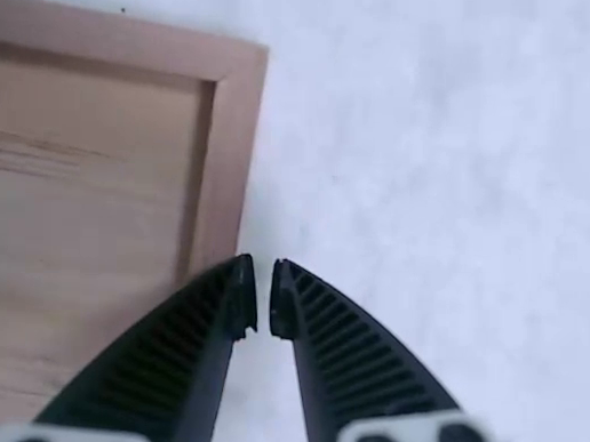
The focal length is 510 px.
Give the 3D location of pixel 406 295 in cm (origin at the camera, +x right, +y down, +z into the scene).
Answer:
(3.2, 2.1, 14.6)

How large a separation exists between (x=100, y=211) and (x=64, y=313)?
0.030m

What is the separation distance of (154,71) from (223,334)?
67 millimetres

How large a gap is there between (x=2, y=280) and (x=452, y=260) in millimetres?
123

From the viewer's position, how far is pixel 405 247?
144mm

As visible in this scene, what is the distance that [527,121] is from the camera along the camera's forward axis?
0.461 feet

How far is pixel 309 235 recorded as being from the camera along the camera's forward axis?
14.4 cm

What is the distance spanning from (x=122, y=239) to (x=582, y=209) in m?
0.128

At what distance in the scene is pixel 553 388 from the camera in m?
0.155

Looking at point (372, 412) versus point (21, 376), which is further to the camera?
point (21, 376)

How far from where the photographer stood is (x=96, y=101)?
0.429 ft

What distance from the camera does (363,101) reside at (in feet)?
0.449

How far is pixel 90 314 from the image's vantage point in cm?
14.2

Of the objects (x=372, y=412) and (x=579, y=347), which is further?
(x=579, y=347)

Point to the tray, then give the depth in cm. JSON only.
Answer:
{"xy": [230, 138], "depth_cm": 13.4}

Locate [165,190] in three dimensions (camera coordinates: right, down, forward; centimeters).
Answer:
(-3.4, -0.8, 13.7)

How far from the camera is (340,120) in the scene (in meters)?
0.138
